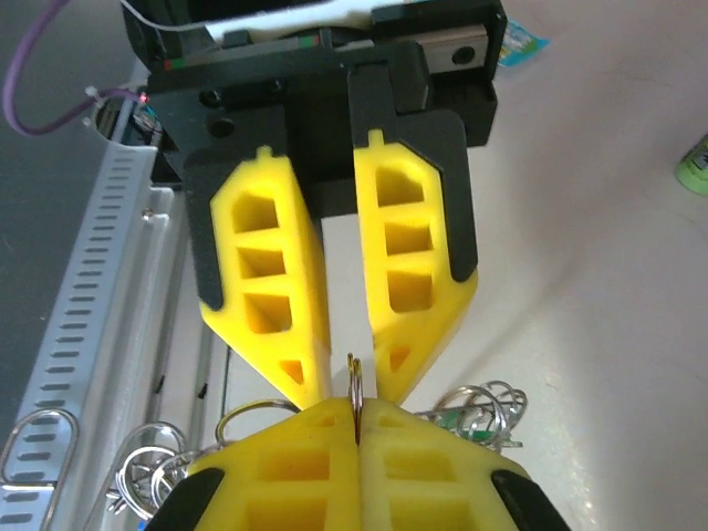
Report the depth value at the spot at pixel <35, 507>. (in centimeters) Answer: about 25.2 cm
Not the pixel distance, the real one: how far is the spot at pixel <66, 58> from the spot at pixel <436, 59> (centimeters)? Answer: about 50.7 cm
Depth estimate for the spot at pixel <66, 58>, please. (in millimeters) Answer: about 465 mm
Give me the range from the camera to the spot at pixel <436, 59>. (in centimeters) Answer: about 11.9 cm
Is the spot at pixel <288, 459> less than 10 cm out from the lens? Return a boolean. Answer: true
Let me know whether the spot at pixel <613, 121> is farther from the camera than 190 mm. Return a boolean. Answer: true
